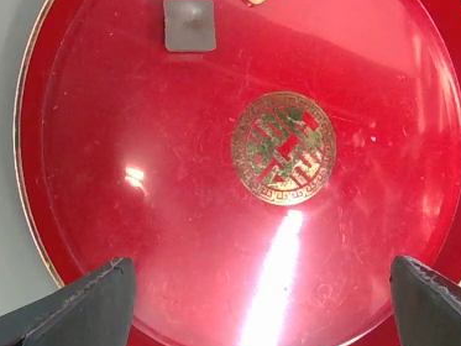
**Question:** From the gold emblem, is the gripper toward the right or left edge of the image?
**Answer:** left

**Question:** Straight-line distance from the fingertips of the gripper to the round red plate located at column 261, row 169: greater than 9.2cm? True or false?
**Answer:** true

